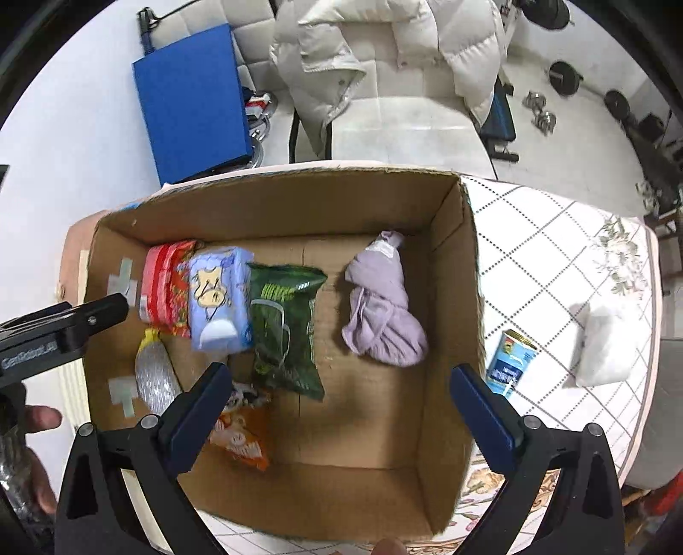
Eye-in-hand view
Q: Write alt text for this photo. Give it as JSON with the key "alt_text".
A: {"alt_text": "View from above of an open gripper over a box of snack-like packets and a bundled cloth, on a table with a patterned cover, with a chair and dumbbells in the background."}
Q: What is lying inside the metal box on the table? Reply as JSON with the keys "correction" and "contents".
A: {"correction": "The box is cardboard, not metal.", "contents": "Several colorful packets, a silver item with a yellow end, and a bundled cloth"}
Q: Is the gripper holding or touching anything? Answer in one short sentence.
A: No, the gripper's jaws are open and not holding anything.
Q: Now determine: the spot at (510,363) or the point at (163,179), which is farther from the camera?
A: point at (163,179)
